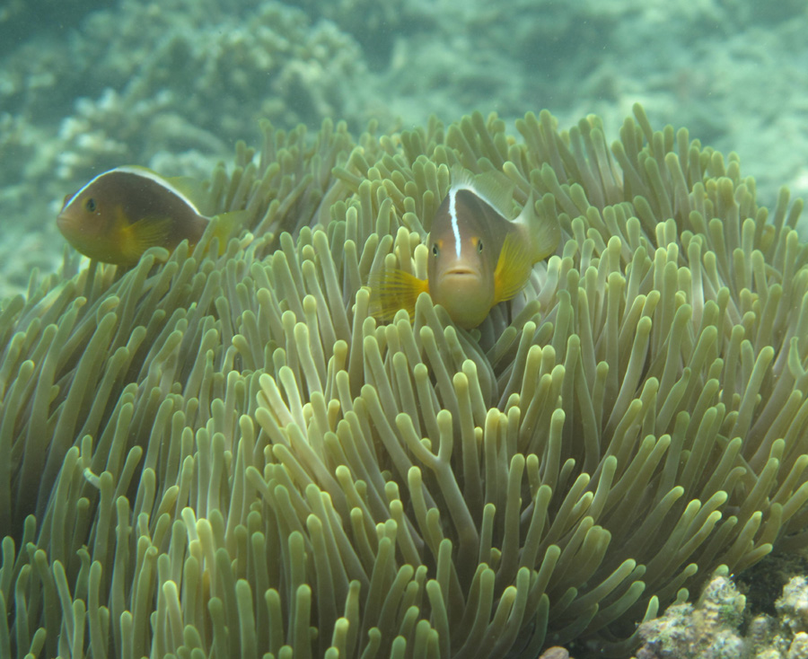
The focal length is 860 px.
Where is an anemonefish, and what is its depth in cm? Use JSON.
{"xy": [471, 253], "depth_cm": 29.6}
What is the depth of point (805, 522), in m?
0.317
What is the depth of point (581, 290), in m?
0.312
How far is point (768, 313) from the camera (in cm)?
33.0
